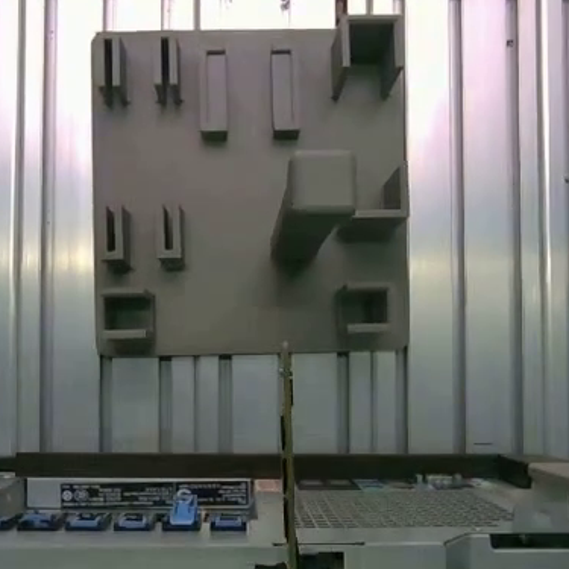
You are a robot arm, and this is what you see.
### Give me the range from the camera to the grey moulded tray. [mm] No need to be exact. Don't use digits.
three hundred ninety-seven millimetres

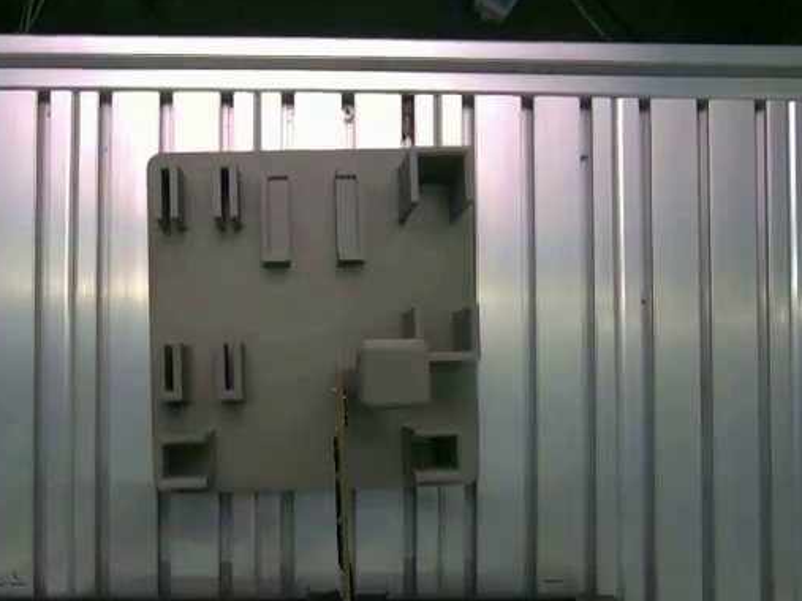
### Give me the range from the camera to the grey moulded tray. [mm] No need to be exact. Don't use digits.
three hundred ninety-eight millimetres

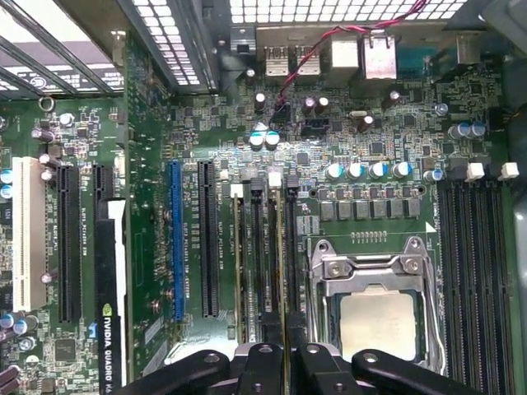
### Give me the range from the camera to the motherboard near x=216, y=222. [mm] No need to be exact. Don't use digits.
one hundred ninety-five millimetres

